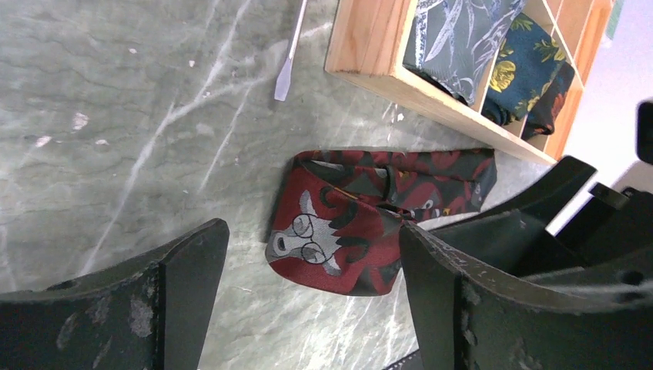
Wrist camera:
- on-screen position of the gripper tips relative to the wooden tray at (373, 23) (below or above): below
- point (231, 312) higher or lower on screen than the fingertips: lower
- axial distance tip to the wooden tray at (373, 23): 93 millimetres
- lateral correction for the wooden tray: right
